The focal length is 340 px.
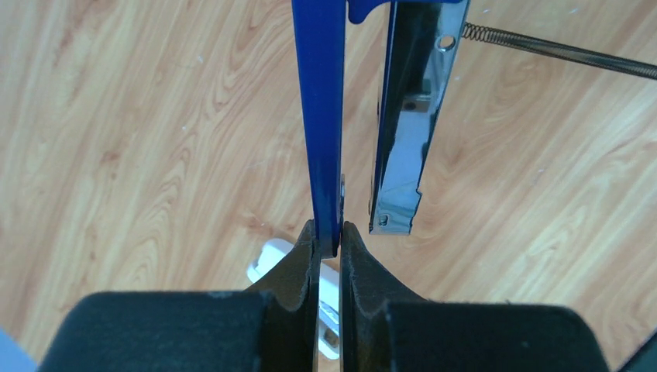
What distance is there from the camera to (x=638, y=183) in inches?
8.61

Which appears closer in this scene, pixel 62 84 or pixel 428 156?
pixel 428 156

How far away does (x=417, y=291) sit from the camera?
26.7cm

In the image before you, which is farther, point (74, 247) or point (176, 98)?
point (74, 247)

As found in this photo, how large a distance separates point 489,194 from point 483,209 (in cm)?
1.2

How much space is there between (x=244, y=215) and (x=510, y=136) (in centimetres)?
22.7

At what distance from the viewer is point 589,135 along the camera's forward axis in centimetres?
22.4

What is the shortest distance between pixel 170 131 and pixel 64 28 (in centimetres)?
17.1

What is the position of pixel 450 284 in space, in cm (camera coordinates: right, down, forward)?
(9.0, 7.4, 25.9)

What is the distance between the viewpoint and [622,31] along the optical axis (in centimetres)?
21.4

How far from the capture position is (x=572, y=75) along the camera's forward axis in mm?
223

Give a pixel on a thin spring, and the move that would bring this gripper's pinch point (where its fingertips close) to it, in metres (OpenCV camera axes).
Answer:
(559, 53), offset (0.154, -0.110, 0.075)

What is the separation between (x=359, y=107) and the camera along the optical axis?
0.874ft

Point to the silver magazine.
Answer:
(409,116)

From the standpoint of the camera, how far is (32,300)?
0.401m

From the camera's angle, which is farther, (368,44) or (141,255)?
(141,255)

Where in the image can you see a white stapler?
[269,262]

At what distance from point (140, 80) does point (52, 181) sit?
16.8 cm

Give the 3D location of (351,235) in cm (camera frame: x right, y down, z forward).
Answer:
(0.6, 1.7, 12.4)

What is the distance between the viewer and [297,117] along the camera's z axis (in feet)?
0.928
